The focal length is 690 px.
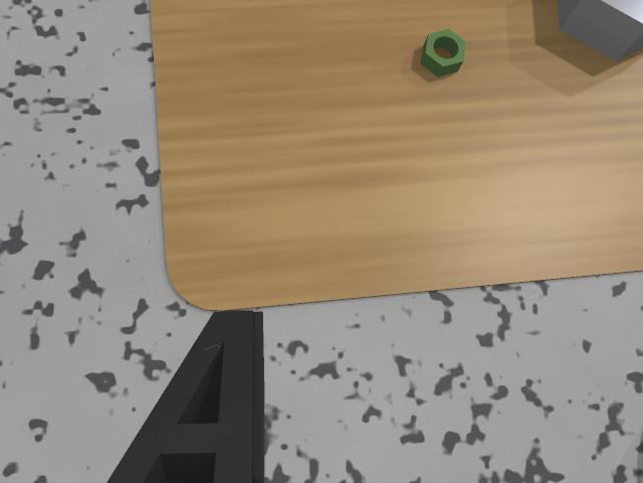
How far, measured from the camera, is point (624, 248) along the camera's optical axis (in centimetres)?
22.2

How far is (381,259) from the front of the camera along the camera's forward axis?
0.694ft

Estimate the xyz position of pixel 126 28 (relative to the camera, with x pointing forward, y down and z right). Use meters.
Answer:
(0.227, -0.071, -0.065)

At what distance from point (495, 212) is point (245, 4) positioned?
0.356 ft

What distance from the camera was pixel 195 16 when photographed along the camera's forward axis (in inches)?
9.04

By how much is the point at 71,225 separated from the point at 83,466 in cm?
6.9

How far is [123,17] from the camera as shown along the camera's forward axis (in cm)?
22.8

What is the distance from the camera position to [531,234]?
0.22 meters

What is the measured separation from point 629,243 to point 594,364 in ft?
0.14

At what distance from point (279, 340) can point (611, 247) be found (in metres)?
0.11

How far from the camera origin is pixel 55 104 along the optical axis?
21.6 centimetres

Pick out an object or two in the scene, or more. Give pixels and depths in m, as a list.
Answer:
- nut (448,44): 0.233 m

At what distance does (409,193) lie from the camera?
219 mm

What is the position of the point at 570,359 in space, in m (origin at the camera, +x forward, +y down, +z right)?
(0.210, 0.035, 0.075)

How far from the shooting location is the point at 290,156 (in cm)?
21.8
